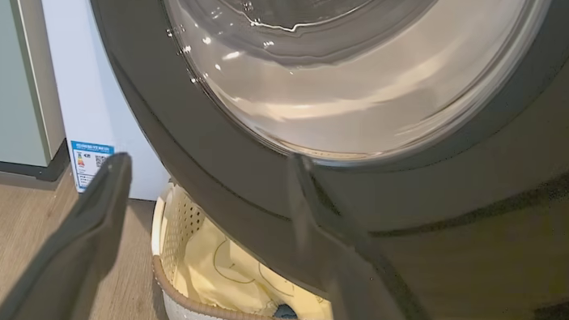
Looking from the camera, how much further away is the point at (138, 227) than the point at (478, 288)? Report lengths in centimetres. 43.4 cm.
From where this photo was taken, how far away is the point at (171, 235)? Report lengths in centimetres. 53.6 cm.
What's the z-distance of the point at (276, 57) from the camera? Report lengths in centimetres. 50.0 cm.
The point at (209, 285) is how far from the camera? Report lengths in centimetres. 52.3 cm.
20 cm — is the point at (231, 263) closer than that to the camera? No.
